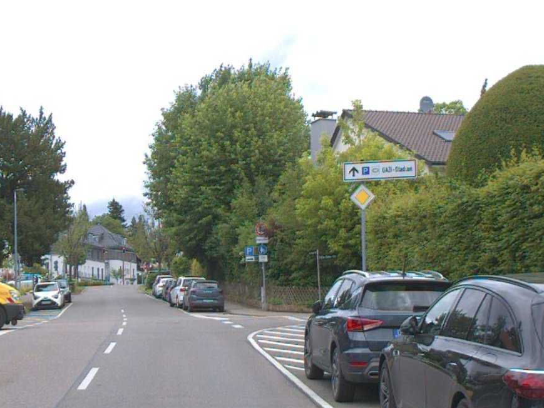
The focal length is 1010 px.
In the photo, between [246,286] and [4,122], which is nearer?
[246,286]

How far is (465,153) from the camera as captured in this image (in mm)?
19023

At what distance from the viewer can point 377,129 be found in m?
54.4

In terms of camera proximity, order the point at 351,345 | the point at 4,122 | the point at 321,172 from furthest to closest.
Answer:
the point at 4,122, the point at 321,172, the point at 351,345

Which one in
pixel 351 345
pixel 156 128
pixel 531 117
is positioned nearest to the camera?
pixel 351 345

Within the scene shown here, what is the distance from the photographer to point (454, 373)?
24.1 ft

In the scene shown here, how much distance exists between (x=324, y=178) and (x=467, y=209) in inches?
1026

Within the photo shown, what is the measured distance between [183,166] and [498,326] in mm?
59914

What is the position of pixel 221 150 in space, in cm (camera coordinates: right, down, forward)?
(-322, -321, 6429)

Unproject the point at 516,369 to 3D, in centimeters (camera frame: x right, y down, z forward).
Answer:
(148, 96, 622)

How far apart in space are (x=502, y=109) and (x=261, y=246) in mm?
30754

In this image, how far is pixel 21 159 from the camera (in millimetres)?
63741

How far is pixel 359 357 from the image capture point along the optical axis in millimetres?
11833

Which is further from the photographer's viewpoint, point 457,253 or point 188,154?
point 188,154

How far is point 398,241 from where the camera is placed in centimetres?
2407

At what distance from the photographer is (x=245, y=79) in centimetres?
6908

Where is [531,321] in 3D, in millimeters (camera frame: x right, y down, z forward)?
(1668, 731, 6669)

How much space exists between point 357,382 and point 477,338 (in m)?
4.78

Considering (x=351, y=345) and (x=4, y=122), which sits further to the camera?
(x=4, y=122)

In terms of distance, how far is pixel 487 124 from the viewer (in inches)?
737

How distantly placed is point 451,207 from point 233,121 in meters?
45.0

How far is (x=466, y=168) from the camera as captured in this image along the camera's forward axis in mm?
18877

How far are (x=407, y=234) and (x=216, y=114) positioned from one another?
43.5 m
